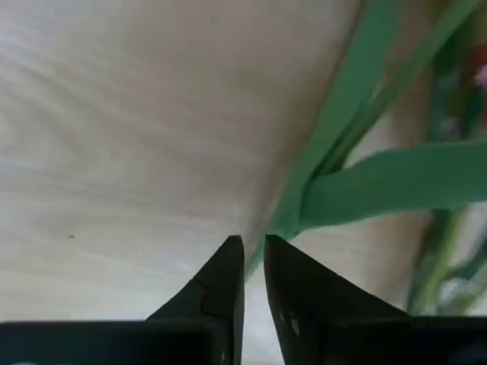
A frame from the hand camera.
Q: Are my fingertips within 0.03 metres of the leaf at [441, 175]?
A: Nope
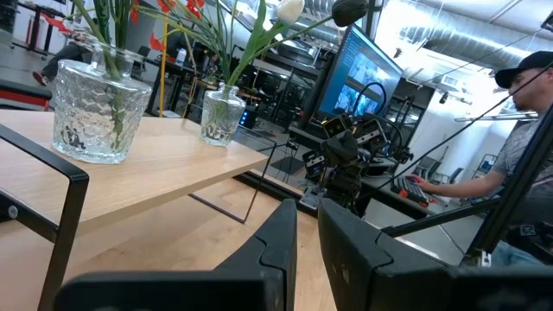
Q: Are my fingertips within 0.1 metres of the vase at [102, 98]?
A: Nope
